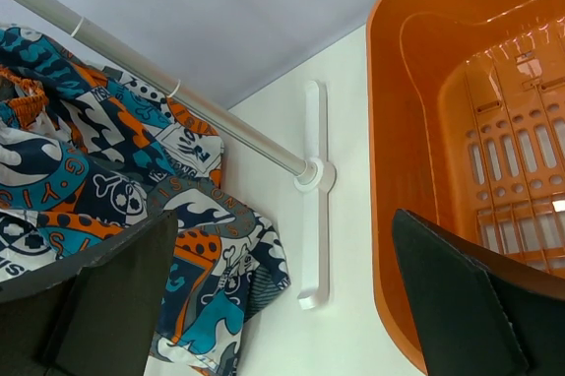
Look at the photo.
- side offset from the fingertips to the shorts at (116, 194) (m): 0.20 to the left
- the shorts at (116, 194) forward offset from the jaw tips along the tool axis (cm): 18
